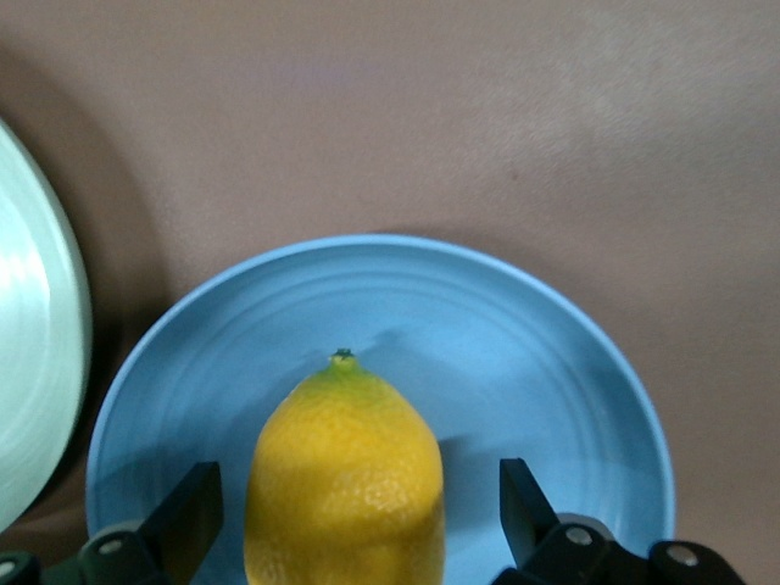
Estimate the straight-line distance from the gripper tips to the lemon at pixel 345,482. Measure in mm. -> 46
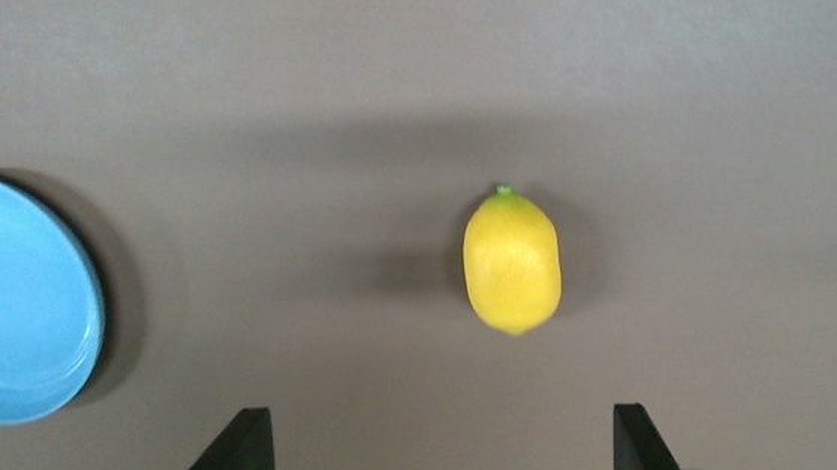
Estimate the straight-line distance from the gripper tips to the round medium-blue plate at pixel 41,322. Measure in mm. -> 427
